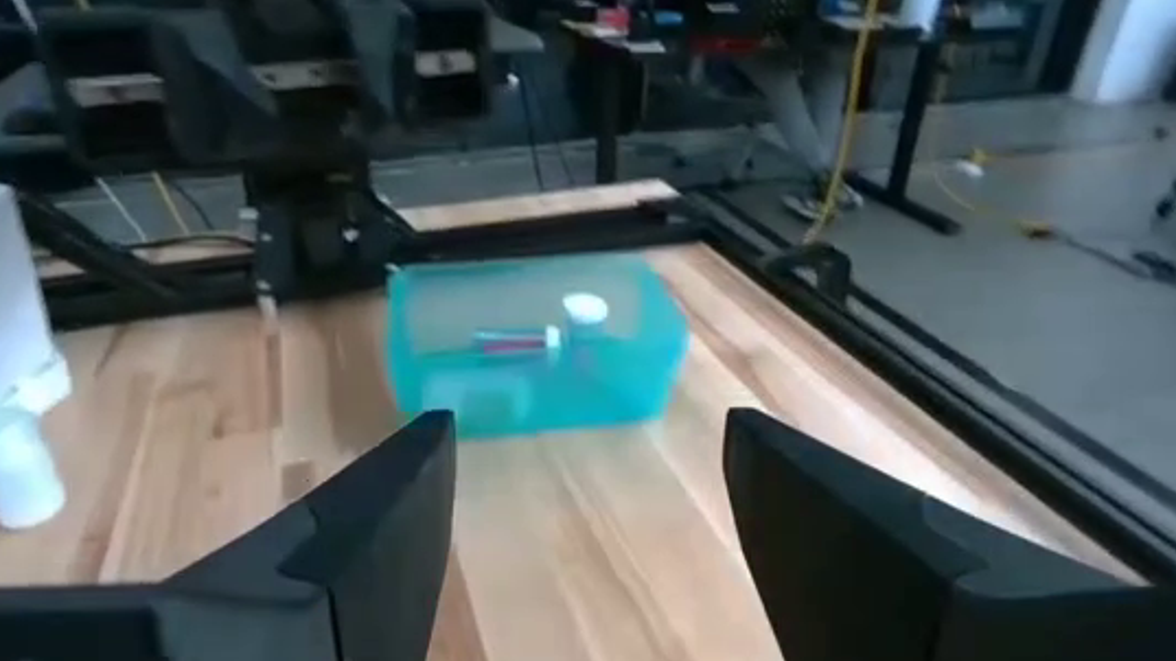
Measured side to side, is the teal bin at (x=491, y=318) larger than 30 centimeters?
no
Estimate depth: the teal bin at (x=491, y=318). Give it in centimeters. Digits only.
50.1
